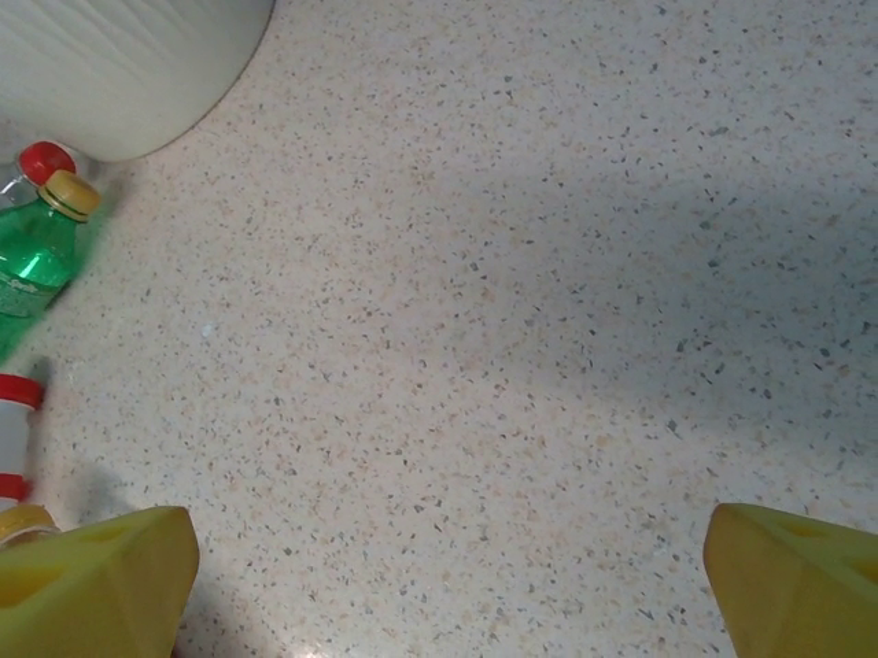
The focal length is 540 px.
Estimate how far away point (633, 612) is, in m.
0.192
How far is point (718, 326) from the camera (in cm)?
20.7
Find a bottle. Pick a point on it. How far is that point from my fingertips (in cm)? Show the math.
Where the fingertips would meet: pixel (448, 533), depth ≈ 9.3 cm
Bottle: pixel (37, 232), depth ≈ 34.6 cm
Forward = object depth − fingertip depth = 34.6 − 9.3 = 25.3 cm
Right of the fingertips ≈ -26.4 cm
Down from the fingertips ≈ -10.1 cm
Straight-line distance = √(forward² + right² + down²) = √(25.3² + (-26.4)² + (-10.1)²) = 37.9 cm
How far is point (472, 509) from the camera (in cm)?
22.5
